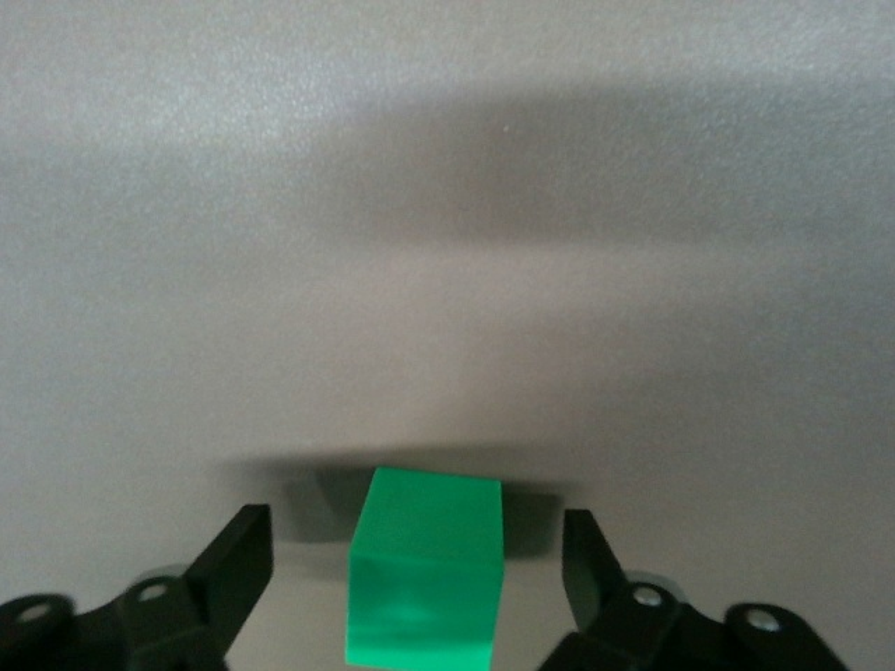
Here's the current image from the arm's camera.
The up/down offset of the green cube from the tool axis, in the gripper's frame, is 1.9 centimeters up.
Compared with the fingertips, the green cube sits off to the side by 0.5 centimeters to the right.
